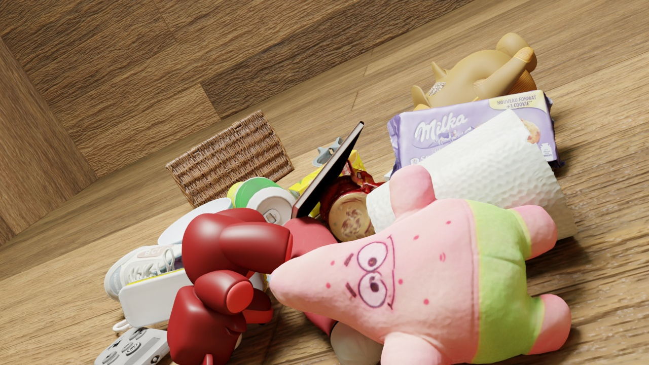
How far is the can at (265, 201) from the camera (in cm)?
80.4
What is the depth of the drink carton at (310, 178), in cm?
80.7
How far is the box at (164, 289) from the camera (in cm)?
63.7
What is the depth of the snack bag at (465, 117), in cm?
59.2
